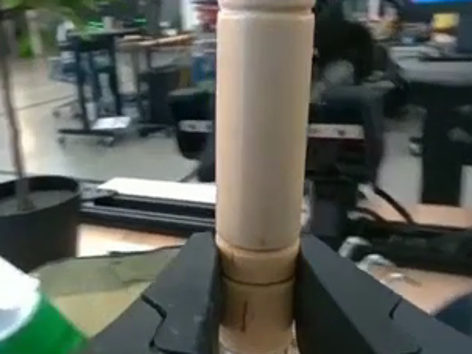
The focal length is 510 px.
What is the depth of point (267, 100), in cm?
8.6
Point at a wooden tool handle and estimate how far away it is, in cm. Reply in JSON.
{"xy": [265, 117], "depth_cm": 8.7}
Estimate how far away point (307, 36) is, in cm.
8.5
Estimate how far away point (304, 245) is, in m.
0.10
